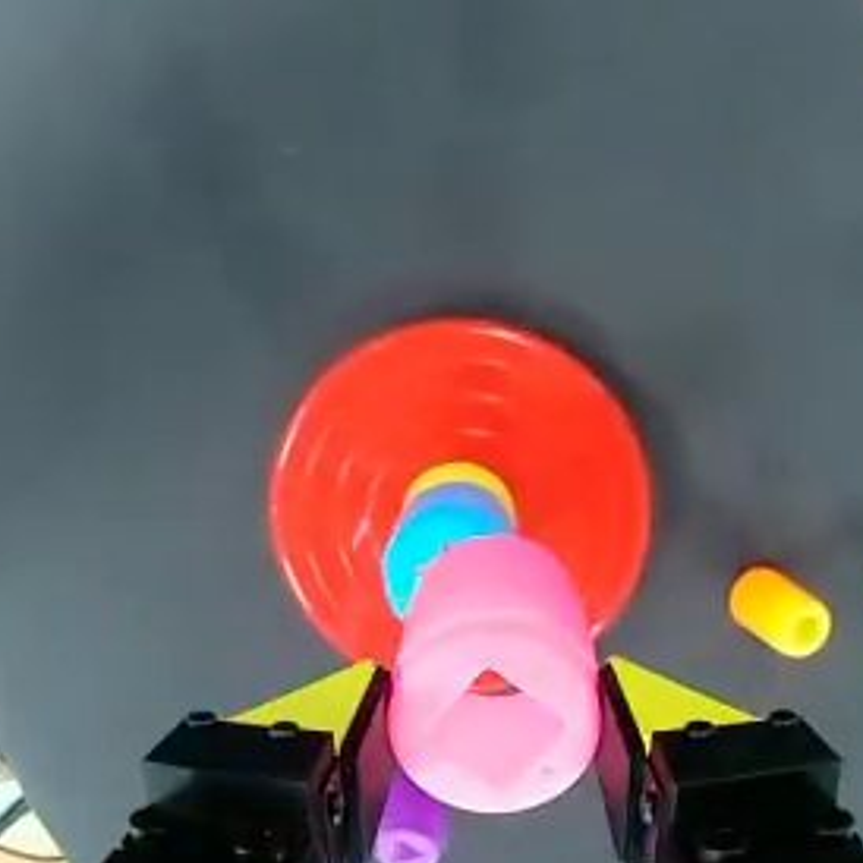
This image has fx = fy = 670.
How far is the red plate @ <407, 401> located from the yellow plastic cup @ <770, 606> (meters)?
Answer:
0.187 m.
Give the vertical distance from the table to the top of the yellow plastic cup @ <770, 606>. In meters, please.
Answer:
0.051 m.
